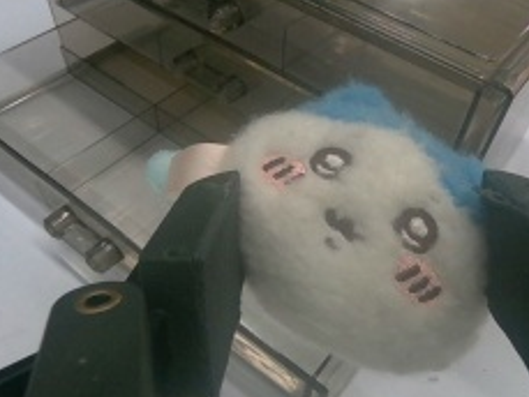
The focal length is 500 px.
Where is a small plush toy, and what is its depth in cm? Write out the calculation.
Position in the image: (363, 243)
Opposite edges: (300, 107), (444, 366)
Span in the image = √((444 - 300)² + (366 - 107)²) = 296 px
Real span ≈ 5.7 cm
Distance from the camera = focal length × real span / span in the image = 500 × 5.7 / 296 = 9.6 cm
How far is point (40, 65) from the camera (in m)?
0.268
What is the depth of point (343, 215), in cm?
8.9
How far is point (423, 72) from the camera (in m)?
0.156
